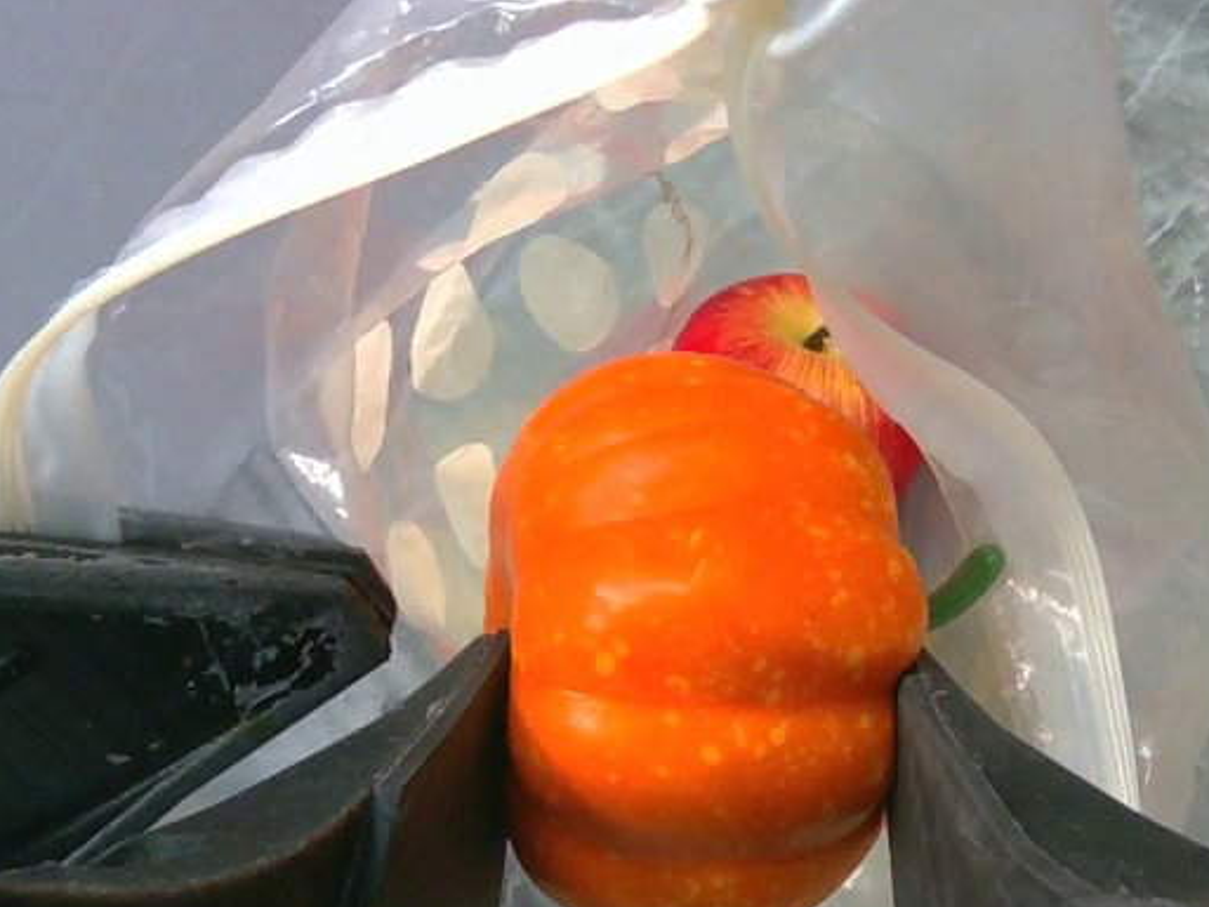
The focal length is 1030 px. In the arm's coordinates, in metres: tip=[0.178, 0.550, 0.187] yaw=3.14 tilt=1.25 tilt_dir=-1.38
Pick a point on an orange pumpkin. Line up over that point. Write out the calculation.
Orange pumpkin: pixel (703, 585)
Going straight down, the gripper lands at: (707, 663)
Error right in the picture ≈ 0.019 m
Error up in the picture ≈ 0.001 m
Picture right, in the arm's axes = (cos(yaw), sin(yaw)) = (cos(3.14), sin(3.14)) = (-1.000, 0.002)
Picture up, in the arm's axes = (-sin(yaw), cos(yaw)) = (-0.002, -1.000)
Move = error right × picture right + error up × picture up = 0.019 × (-1.000, 0.002) + 0.001 × (-0.002, -1.000) = (-0.019, -0.001) m
Goal = tip + move = (0.178, 0.550) + (-0.019, -0.001) = (0.159, 0.549) m
Distance to move = √((-0.019)² + (-0.001)²) = 0.019 m
Lined up before moving (within 0.02 m)? 0.019 < 0.02, so yes
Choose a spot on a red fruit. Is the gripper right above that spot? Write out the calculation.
Red fruit: pixel (760, 326)
Going straight down, the gripper lands at: (707, 663)
Error right in the picture ≈ -0.037 m, ignoring height (the point only appears right of the landing spot because of the viewpoint)
Error up in the picture ≈ 0.107 m
Picture right, in the arm's axes = (cos(yaw), sin(yaw)) = (cos(3.14), sin(3.14)) = (-1.000, 0.002)
Picture up, in the arm's axes = (-sin(yaw), cos(yaw)) = (-0.002, -1.000)
Move = error right × picture right + error up × picture up = -0.037 × (-1.000, 0.002) + 0.107 × (-0.002, -1.000) = (0.037, -0.107) m
Goal = tip + move = (0.178, 0.550) + (0.037, -0.107) = (0.215, 0.443) m
Distance to move = √(0.037² + (-0.107)²) = 0.113 m
Lined up (within 0.02 m)? 0.113 ≥ 0.02, so no
